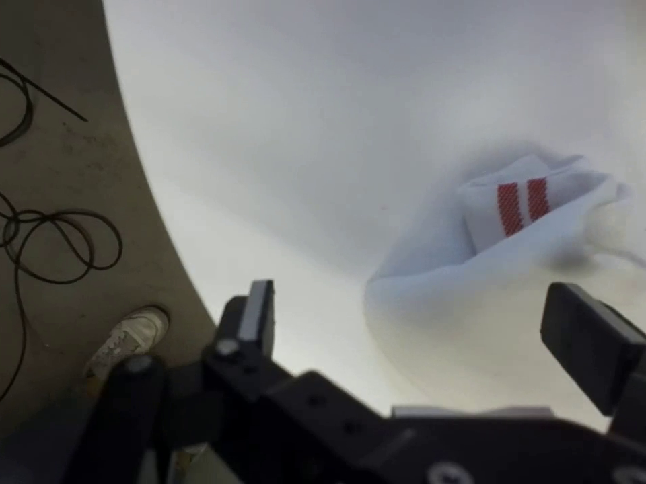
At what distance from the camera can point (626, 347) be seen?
0.413ft

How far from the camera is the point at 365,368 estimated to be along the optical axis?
0.32 metres

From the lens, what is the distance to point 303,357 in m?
0.32

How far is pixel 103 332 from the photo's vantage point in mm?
1238

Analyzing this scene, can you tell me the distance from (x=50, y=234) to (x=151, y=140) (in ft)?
3.42

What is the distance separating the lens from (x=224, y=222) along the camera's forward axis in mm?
295

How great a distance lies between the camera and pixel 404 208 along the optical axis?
0.28 meters

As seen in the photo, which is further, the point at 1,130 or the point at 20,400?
the point at 20,400

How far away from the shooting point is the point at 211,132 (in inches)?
11.01

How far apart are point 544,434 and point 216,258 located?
237 mm

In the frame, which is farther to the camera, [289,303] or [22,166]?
[22,166]

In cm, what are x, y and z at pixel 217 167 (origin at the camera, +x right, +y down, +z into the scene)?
(-6.2, -4.3, 28.6)

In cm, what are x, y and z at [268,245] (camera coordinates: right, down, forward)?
(-3.3, 0.2, 29.7)

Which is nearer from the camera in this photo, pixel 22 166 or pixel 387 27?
pixel 387 27

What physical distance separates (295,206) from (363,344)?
98mm

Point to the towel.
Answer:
[475,316]

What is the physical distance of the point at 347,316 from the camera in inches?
12.05

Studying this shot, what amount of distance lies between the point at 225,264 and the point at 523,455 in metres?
0.24
